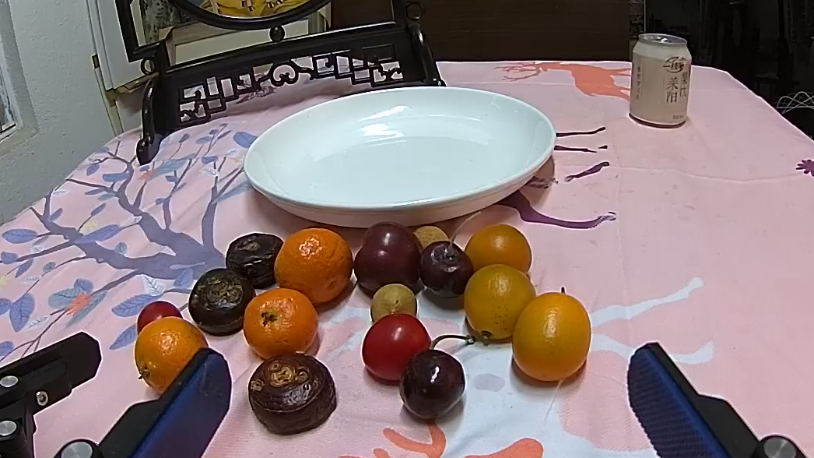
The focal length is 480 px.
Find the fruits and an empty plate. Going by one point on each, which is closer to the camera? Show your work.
Fruits: at (392, 305), depth ≈ 23.7 cm
Empty plate: at (517, 177), depth ≈ 30.9 cm
Comparison: 23.7 < 30.9
Closer: fruits
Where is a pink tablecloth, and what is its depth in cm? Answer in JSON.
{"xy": [711, 251], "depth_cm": 26.8}
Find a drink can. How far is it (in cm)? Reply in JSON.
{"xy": [661, 81], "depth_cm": 43.1}
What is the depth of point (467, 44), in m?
1.24
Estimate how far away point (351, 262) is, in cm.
26.5
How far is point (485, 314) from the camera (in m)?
0.22
